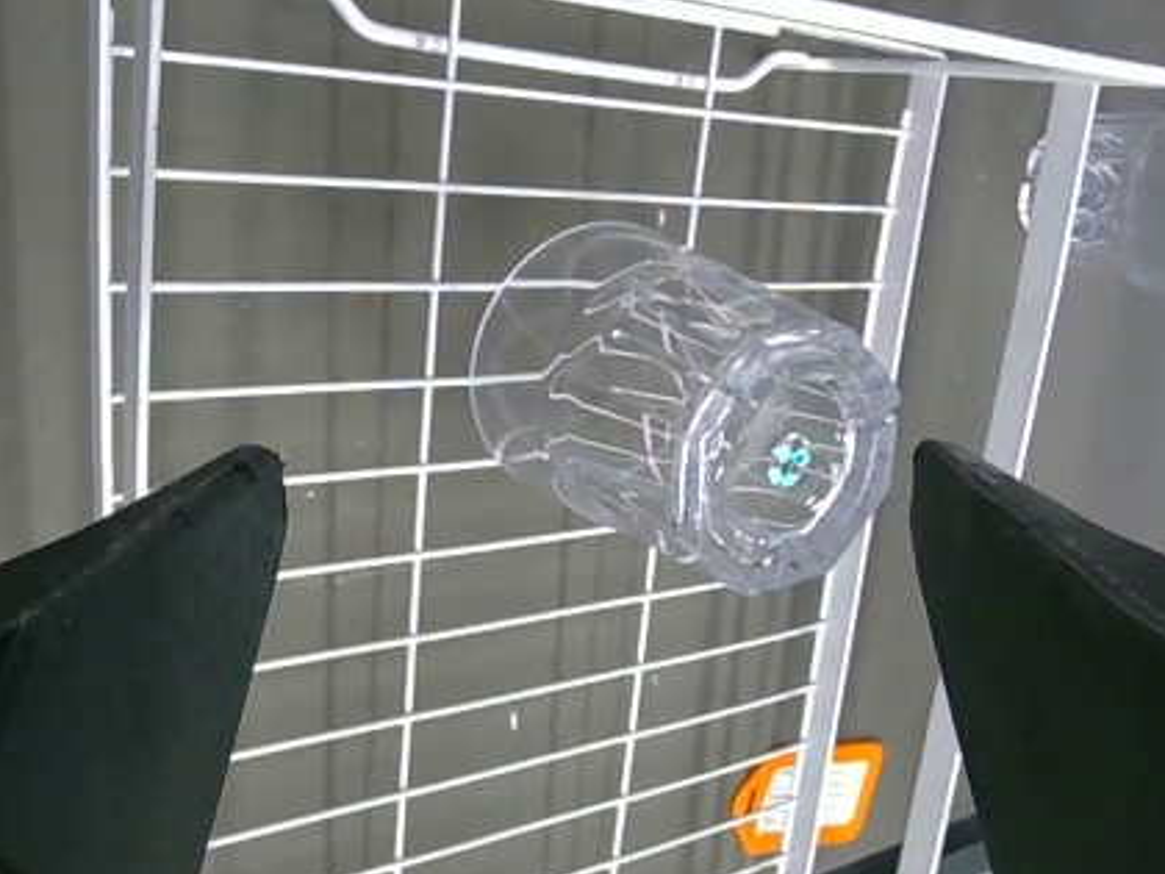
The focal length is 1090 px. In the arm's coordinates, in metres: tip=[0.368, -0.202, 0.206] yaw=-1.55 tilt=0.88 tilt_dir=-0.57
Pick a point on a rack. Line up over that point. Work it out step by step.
Rack: at (506, 717)
Spot straight below the gripper: (230, 303)
Gap right in the image ≈ 0.088 m
Gap up in the image ≈ -0.158 m
Image right, in the arm's axes = (cos(yaw), sin(yaw)) = (cos(-1.55), sin(-1.55)) = (0.021, -1.000)
Image up, in the arm's axes = (-sin(yaw), cos(yaw)) = (1.000, 0.021)
Move = gap right × image right + gap up × image up = 0.088 × (0.021, -1.000) + (-0.158) × (1.000, 0.021) = (-0.156, -0.091) m
Goal = tip + move = (0.368, -0.202) + (-0.156, -0.091) = (0.212, -0.293) m
Distance to move = √((-0.156)² + (-0.091)²) = 0.181 m
Lined up before the move (within 0.02 m)? 0.181 ≥ 0.02, so no
